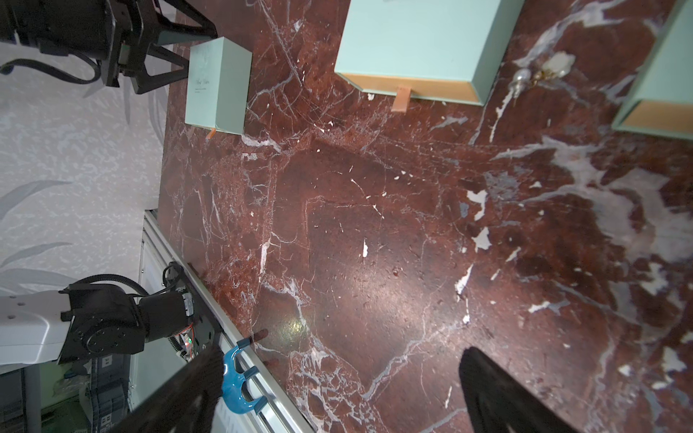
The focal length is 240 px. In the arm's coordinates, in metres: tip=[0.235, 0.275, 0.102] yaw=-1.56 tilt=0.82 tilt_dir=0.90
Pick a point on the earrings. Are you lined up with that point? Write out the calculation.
Earrings: pixel (523, 76)
Going straight down, the gripper lands at: (427, 298)
Offset right in the picture ~ 0.054 m
Offset up in the picture ~ 0.120 m
Picture right, in the arm's axes = (cos(yaw), sin(yaw)) = (cos(-1.56), sin(-1.56)) = (0.011, -1.000)
Picture up, in the arm's axes = (-sin(yaw), cos(yaw)) = (1.000, 0.011)
Move = offset right * picture right + offset up * picture up = 0.054 * (0.011, -1.000) + 0.120 * (1.000, 0.011) = (0.121, -0.053) m
Goal = tip + move = (0.235, 0.275) + (0.121, -0.053) = (0.356, 0.222) m
Length of the move = sqrt(0.121**2 + (-0.053)**2) = 0.132 m
Lined up (within 0.02 m)? 0.132 >= 0.02, so no
